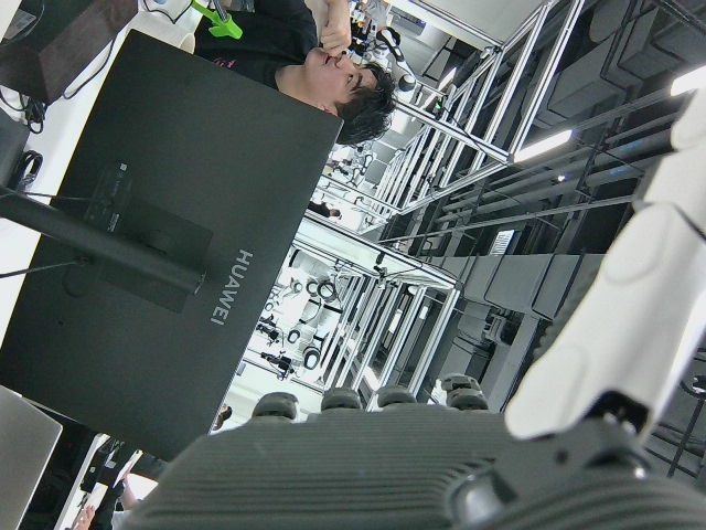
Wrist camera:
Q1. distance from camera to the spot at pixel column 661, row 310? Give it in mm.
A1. 92 mm

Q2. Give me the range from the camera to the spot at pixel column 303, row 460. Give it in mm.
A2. 91 mm

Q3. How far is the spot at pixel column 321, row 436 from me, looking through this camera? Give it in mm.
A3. 97 mm

